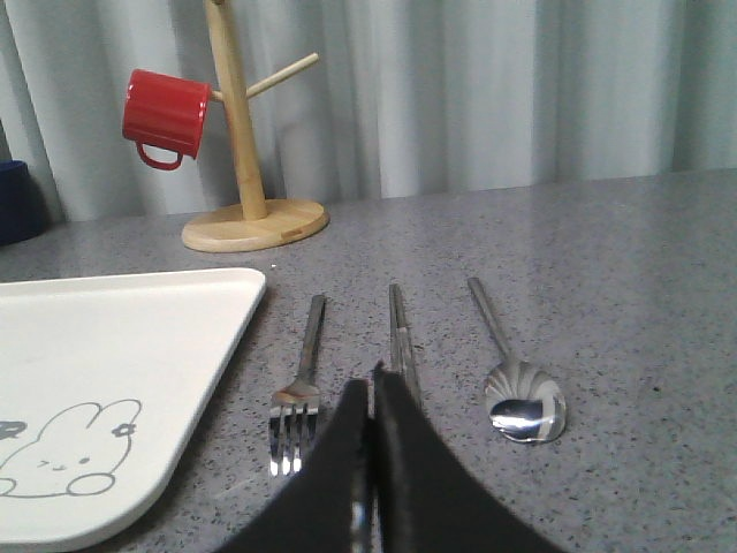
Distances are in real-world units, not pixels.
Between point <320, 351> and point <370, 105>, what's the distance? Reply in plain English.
Close to 37.2 cm.
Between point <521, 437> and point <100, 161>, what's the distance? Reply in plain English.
Close to 60.6 cm.
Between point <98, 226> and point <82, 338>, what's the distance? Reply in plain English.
Close to 30.4 cm.
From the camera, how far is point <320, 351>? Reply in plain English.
34.4 cm, roughly.
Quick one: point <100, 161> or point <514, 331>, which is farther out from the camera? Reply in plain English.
Point <100, 161>, by depth.
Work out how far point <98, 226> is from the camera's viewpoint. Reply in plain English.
Point <98, 226> sits about 65.4 cm away.
